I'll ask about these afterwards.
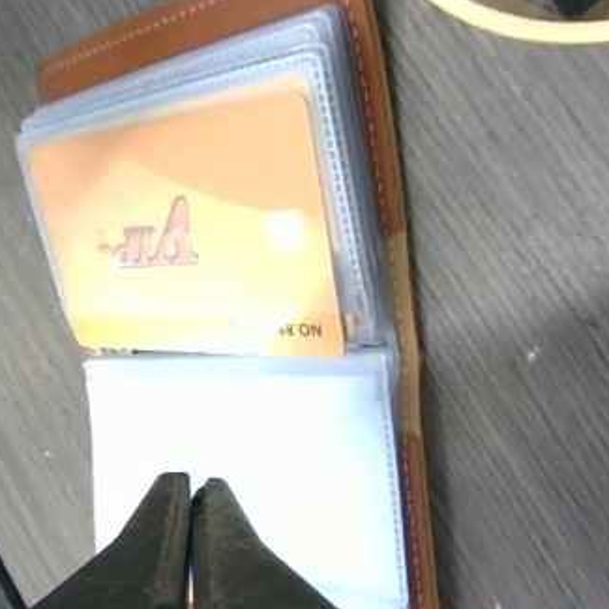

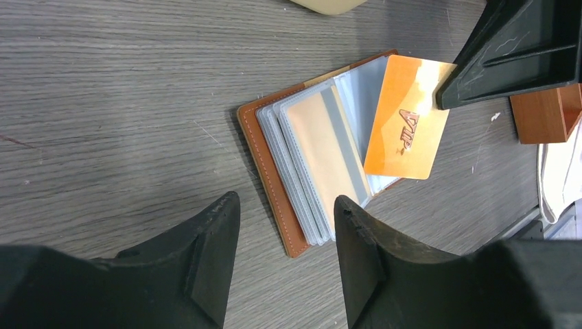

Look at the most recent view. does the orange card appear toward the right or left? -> right
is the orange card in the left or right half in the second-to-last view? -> left
